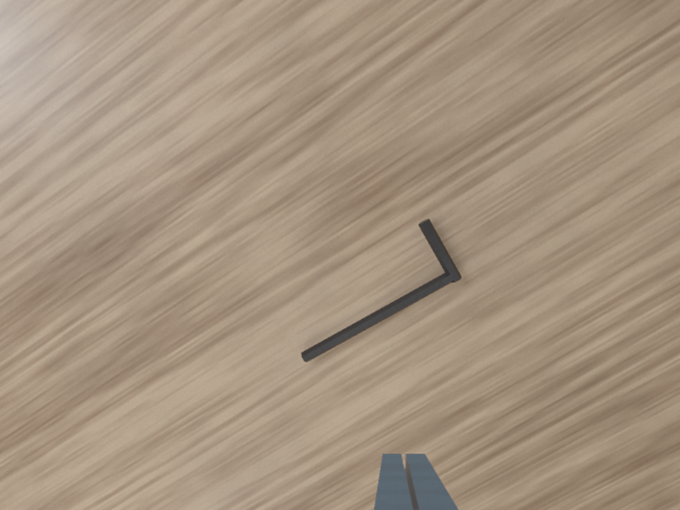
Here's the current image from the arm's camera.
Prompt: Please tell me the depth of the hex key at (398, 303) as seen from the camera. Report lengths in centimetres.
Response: approx. 20.4 centimeters

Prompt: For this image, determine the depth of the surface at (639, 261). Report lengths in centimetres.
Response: approx. 20.2 centimeters

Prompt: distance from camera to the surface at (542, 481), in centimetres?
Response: approx. 22.2 centimeters

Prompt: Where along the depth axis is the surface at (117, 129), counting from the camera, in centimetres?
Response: approx. 20.0 centimeters

